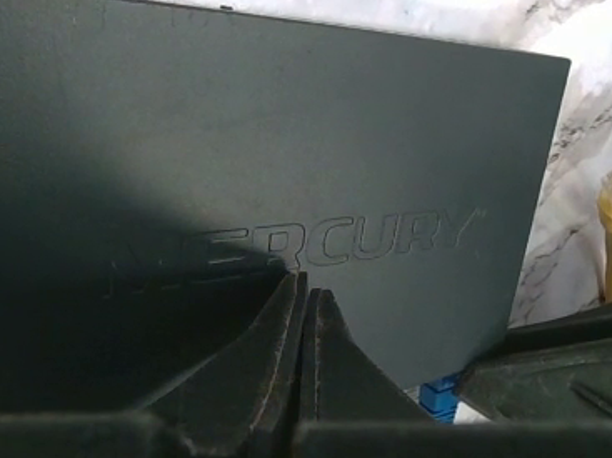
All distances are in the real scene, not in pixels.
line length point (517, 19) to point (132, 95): 0.139 meters
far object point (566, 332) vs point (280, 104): point (566, 332)
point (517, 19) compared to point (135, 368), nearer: point (135, 368)
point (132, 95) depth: 0.114 meters
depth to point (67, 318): 0.121 meters
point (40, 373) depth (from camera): 0.121 meters
